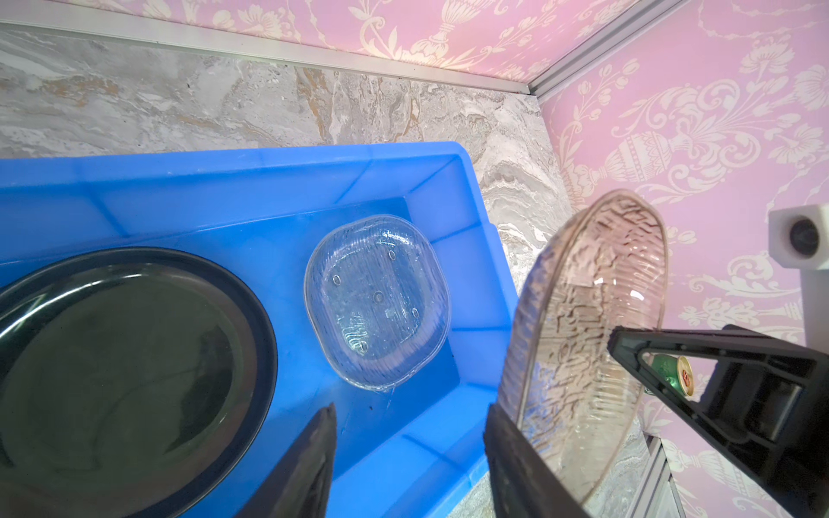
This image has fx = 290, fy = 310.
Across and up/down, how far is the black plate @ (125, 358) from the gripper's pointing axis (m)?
0.169 m left and 0.043 m down
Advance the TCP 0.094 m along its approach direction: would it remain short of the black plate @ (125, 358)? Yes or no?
no
